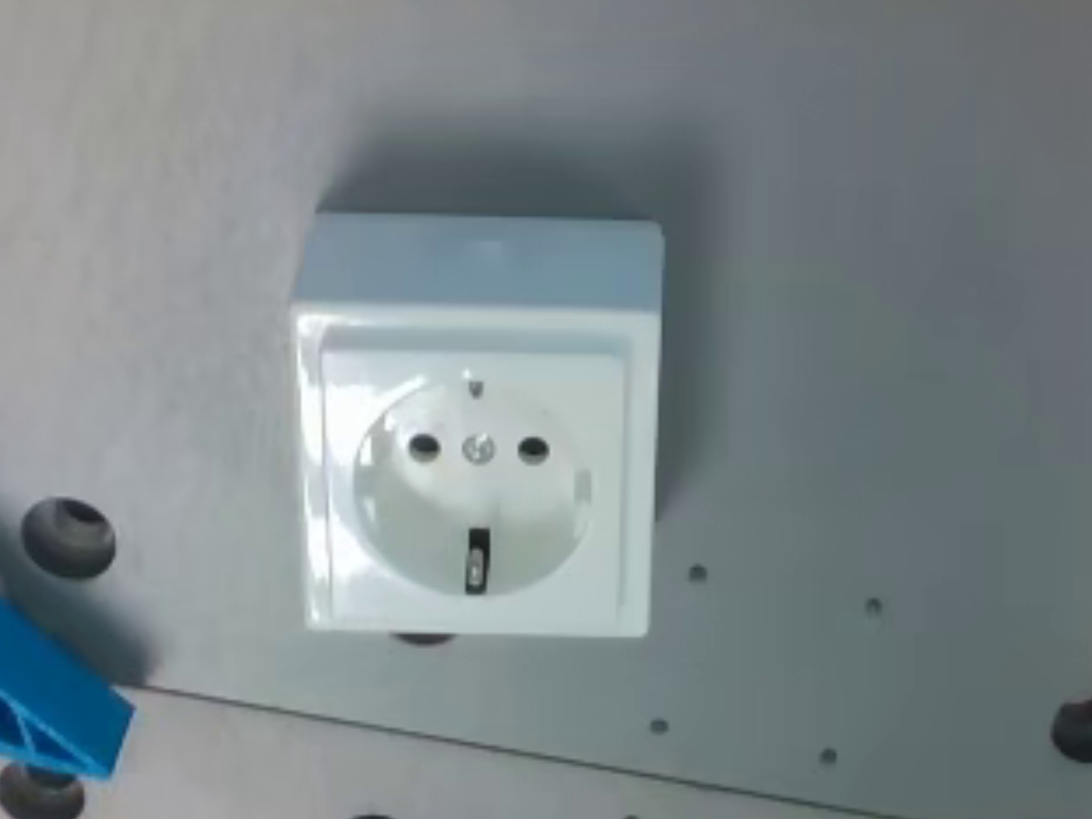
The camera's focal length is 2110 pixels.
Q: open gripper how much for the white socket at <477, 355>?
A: 0.06 m
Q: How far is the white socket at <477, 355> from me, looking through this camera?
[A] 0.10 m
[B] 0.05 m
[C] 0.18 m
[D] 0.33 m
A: [D]
